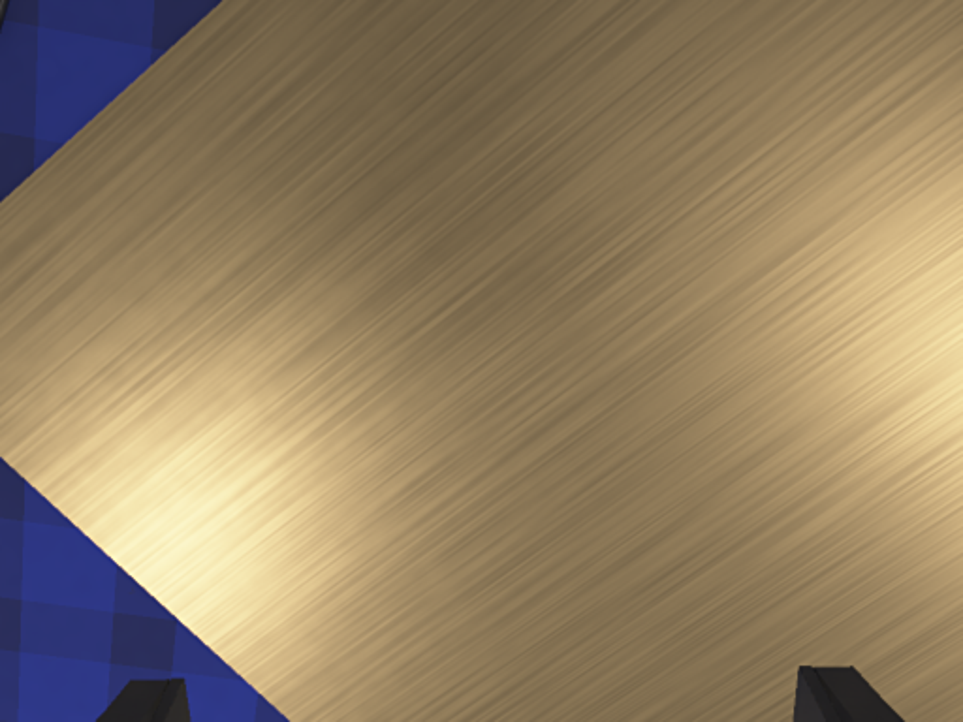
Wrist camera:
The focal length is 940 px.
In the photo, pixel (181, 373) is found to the left of the gripper.
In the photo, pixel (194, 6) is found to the left of the gripper.
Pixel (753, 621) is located 15.6 cm from the end effector's fingertips.
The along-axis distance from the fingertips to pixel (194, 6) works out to 11.1 cm.
